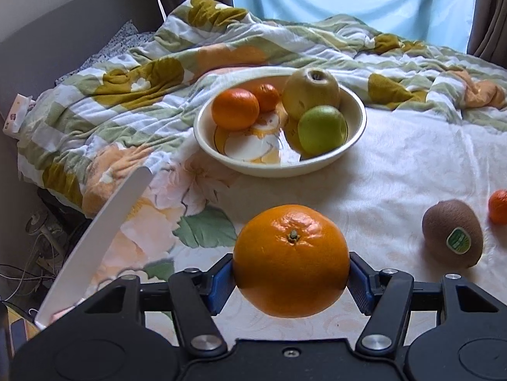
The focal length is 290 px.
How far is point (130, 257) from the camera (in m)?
0.235
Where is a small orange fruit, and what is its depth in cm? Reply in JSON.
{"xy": [290, 254], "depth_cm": 11.5}
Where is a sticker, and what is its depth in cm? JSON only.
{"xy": [460, 241], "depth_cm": 19.7}
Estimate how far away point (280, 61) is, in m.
0.865
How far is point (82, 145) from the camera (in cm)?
67.7
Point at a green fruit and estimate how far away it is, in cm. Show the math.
Pixel: (322, 128)
Endpoints: (298, 136), (345, 121)
Span in the image = sqrt((345 - 298)^2 + (136 - 121)^2) = 49 px
Real span ≈ 5.0 cm
Distance = focal length * real span / span in the image = 290 * 5.0 / 49 = 29.6 cm
